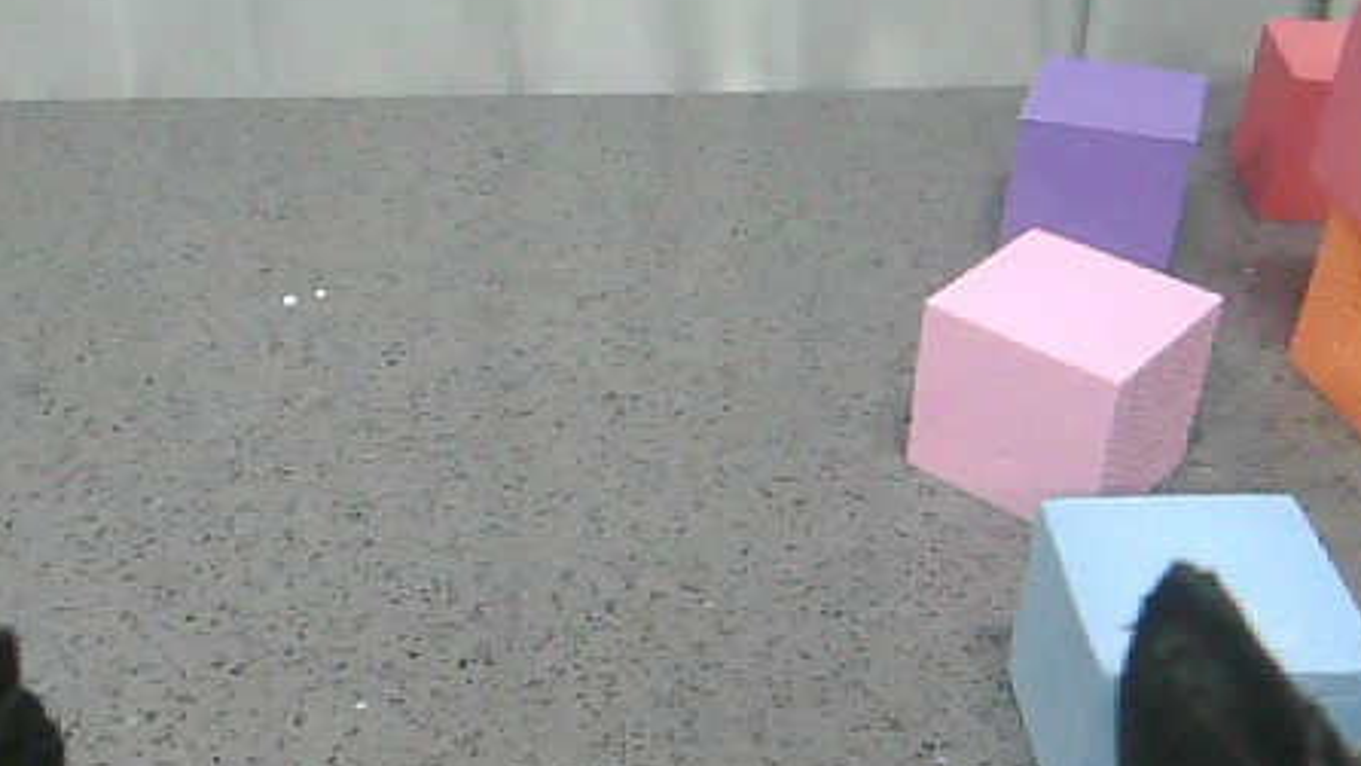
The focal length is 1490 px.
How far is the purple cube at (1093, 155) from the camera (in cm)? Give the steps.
Physical span ≈ 5.9 cm
Edge pixels: (1016, 141), (1187, 172)
Span in pixels = √((1187 - 1016)² + (172 - 141)²) = 174 px
Depth = focal length × physical span / span in pixels = 1490 × 5.9 / 174 = 50.5 cm
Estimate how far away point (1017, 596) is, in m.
0.420
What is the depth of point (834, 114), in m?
0.682
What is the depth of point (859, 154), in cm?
64.7
